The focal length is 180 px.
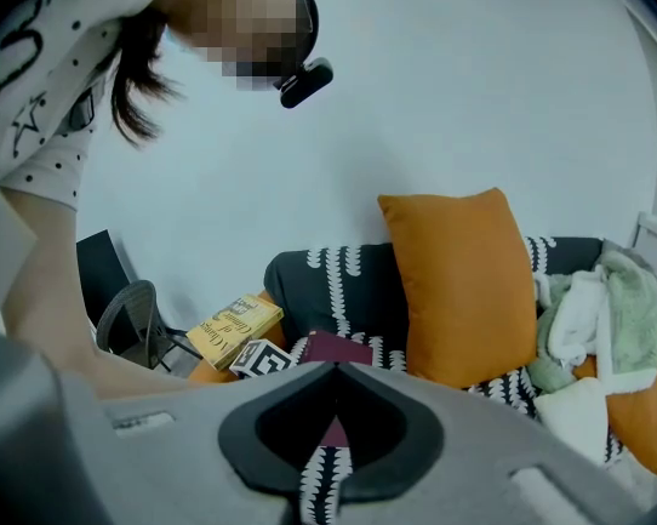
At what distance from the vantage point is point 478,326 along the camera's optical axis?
30.2 centimetres

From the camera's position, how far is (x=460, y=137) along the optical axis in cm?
38.2

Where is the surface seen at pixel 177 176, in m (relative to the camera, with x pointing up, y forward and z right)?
(0.362, 0.610, -0.628)

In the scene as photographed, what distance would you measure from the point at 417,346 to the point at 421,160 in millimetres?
480

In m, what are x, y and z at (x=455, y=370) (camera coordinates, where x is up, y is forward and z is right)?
(-0.232, 0.307, 0.272)

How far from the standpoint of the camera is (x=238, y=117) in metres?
0.478

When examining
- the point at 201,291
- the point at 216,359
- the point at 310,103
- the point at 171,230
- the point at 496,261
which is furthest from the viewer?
the point at 201,291

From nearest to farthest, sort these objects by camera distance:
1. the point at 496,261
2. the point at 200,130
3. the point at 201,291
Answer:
the point at 496,261
the point at 200,130
the point at 201,291

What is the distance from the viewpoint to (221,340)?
409 mm

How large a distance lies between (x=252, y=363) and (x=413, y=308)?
12.94 inches

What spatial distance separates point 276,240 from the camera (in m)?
0.646

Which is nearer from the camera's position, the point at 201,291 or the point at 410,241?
the point at 410,241

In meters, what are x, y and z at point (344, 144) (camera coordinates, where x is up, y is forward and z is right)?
(0.332, 0.468, 0.043)

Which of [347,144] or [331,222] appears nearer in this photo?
[347,144]

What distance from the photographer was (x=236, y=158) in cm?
54.1

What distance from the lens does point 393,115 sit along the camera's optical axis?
1.328 ft

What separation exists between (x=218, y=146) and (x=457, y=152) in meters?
0.753

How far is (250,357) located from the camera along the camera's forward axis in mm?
256

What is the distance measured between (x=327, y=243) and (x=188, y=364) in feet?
4.713

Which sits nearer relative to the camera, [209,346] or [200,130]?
[209,346]

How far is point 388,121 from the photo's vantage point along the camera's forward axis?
0.415 m

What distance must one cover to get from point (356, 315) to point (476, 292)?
0.364 metres

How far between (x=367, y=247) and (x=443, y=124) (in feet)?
1.385
